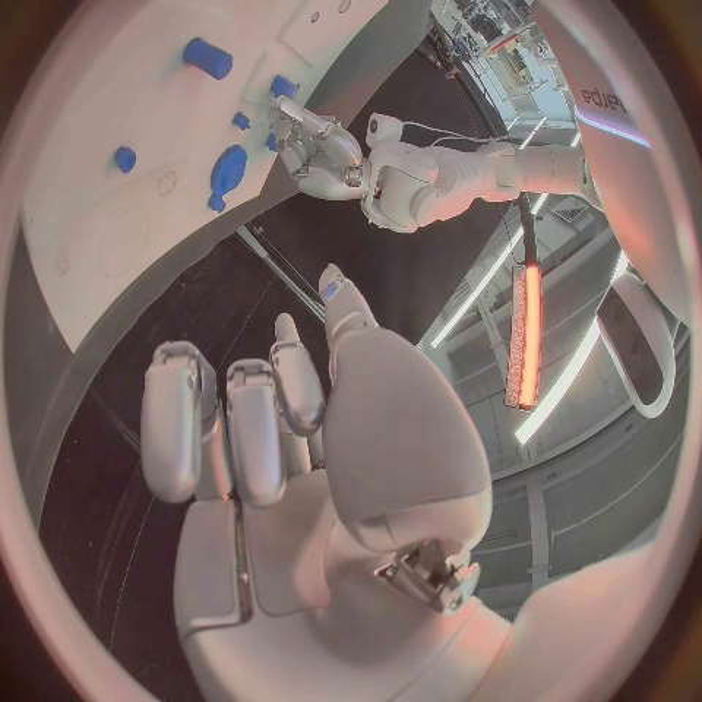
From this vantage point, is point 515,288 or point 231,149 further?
point 515,288

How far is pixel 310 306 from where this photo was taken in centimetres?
99.0

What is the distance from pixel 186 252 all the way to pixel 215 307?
0.509 m

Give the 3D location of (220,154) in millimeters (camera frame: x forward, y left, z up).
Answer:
(172, 156, 198)

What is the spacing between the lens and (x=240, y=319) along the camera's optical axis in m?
0.785

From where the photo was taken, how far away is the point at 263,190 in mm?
381

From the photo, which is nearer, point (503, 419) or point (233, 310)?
point (233, 310)

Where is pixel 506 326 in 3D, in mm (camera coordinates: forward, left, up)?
(2248, -2316, 271)

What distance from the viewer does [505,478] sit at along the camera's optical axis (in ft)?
4.151

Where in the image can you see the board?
(88, 220)

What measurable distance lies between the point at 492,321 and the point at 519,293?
2.240 meters

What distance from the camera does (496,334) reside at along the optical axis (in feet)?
7.000

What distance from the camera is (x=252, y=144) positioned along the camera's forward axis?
216mm

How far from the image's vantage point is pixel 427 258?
119.8 centimetres

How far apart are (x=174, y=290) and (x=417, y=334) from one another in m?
1.524

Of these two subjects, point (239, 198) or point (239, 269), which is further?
point (239, 269)

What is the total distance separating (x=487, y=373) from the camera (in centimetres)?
240.0

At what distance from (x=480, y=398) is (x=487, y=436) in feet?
1.477
